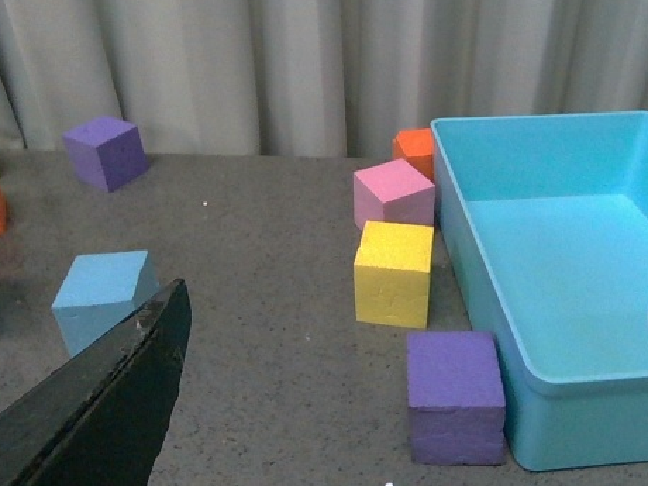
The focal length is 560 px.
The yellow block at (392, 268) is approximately 5.9 centimeters in width.
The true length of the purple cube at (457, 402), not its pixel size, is 8.1 centimeters.
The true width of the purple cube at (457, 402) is 5.6 centimeters.
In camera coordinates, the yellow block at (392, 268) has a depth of 43.0 centimeters.
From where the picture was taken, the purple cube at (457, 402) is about 33.2 centimeters away.
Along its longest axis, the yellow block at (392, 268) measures 8.3 centimeters.
